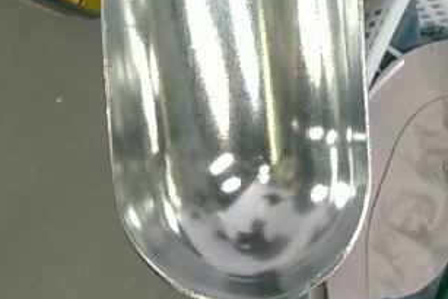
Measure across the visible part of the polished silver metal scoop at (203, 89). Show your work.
Actual span ≈ 5.5 cm
Opposite edges: (105, 93), (366, 84)
Span in pixels = √((366 − 105)² + (93 − 84)²) = 261 px
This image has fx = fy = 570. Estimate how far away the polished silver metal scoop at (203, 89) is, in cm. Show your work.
Distance = focal length × actual span ÷ span in pixels = 570 × 5.5 ÷ 261 = 12.0 cm
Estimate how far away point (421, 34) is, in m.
0.499
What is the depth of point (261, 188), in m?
0.118
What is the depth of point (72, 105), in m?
0.372
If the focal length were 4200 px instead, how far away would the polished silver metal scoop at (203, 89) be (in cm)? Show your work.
Distance = focal length × actual span ÷ span in pixels = 4200 × 5.5 ÷ 261 = 88.5 cm
